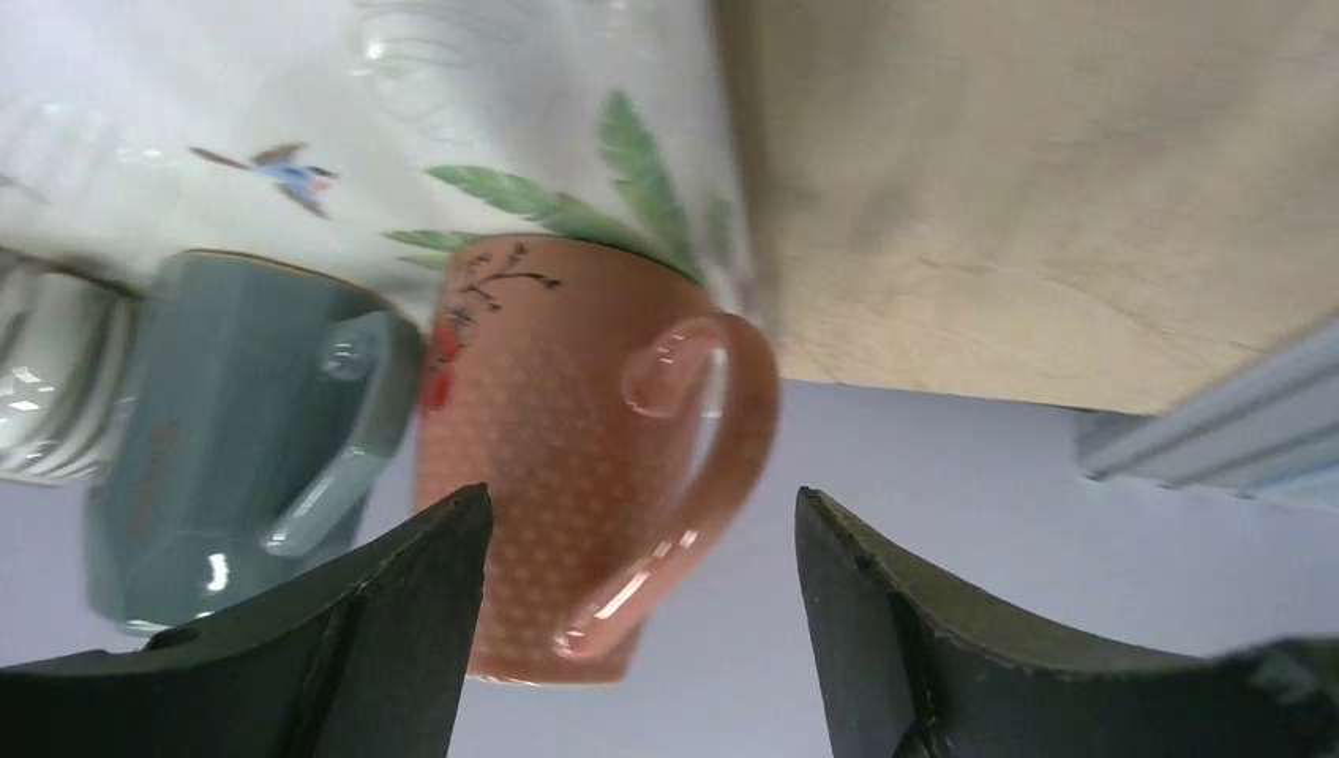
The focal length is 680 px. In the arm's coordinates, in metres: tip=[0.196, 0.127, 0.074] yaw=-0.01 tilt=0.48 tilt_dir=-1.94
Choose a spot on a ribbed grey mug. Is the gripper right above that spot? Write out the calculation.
Ribbed grey mug: at (277, 356)
Spot straight below the gripper: (644, 489)
Offset right in the image ≈ -0.119 m
Offset up in the image ≈ -0.043 m (measured in the arm's xy plane; from this camera angle, the point appears above the landing spot)
Image right, in the arm's axes = (cos(yaw), sin(yaw)) = (cos(-0.01), sin(-0.01)) = (1.000, -0.010)
Image up, in the arm's axes = (-sin(yaw), cos(yaw)) = (0.010, 1.000)
Move = offset right × image right + offset up × image up = -0.119 × (1.000, -0.010) + (-0.043) × (0.010, 1.000) = (-0.119, -0.042) m
Target = tip + move = (0.196, 0.127) + (-0.119, -0.042) = (0.077, 0.085) m
Length of the move = √((-0.119)² + (-0.042)²) = 0.126 m
Lined up (within 0.02 m)? 0.126 ≥ 0.02, so no
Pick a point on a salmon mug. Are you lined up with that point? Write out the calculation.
Salmon mug: at (578, 332)
Spot straight below the gripper: (644, 489)
Offset right in the image ≈ -0.020 m
Offset up in the image ≈ 0.012 m
Image right, in the arm's axes = (cos(yaw), sin(yaw)) = (cos(-0.01), sin(-0.01)) = (1.000, -0.010)
Image up, in the arm's axes = (-sin(yaw), cos(yaw)) = (0.010, 1.000)
Move = offset right × image right + offset up × image up = -0.020 × (1.000, -0.010) + 0.012 × (0.010, 1.000) = (-0.020, 0.012) m
Target = tip + move = (0.196, 0.127) + (-0.020, 0.012) = (0.176, 0.139) m
Length of the move = √((-0.020)² + 0.012²) = 0.023 m
Lined up (within 0.02 m)? 0.023 ≥ 0.02, so no
